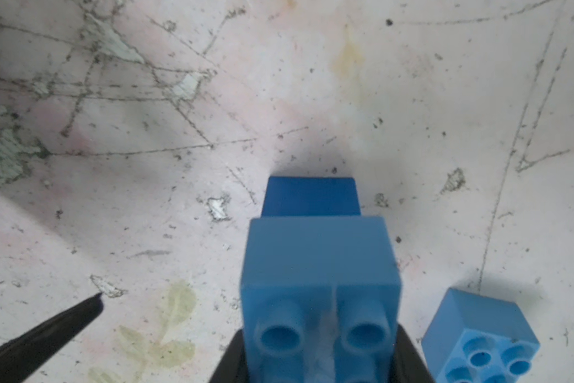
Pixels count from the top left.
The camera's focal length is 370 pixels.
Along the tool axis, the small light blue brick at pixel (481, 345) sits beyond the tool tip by 3.0 cm.
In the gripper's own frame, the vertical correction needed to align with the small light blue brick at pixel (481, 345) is 3.9 cm down.
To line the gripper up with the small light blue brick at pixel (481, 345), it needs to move 6.2 cm right.
